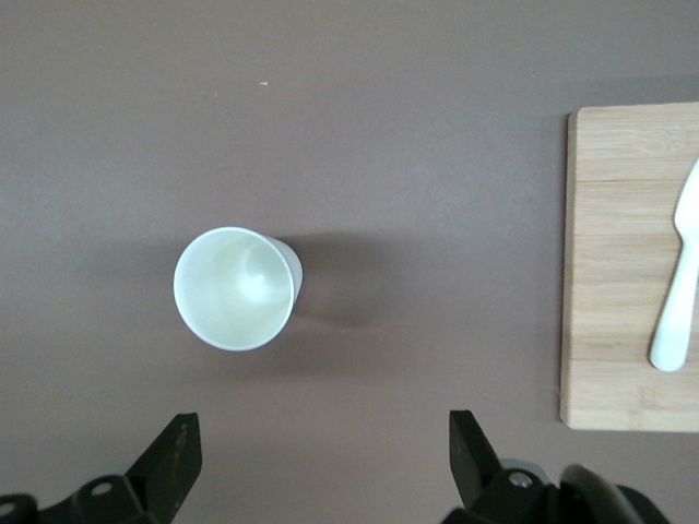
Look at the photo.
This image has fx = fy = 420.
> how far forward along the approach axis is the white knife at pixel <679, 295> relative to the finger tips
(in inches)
Moving straight along its axis, the tool tip reaches the level of the white knife at pixel <679, 295> after 5.4in.
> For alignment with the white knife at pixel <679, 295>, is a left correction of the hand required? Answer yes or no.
No
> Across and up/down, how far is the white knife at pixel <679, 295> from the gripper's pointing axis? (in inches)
The alignment correction needed for the white knife at pixel <679, 295> in the tool frame is 9.7in right and 0.8in up.
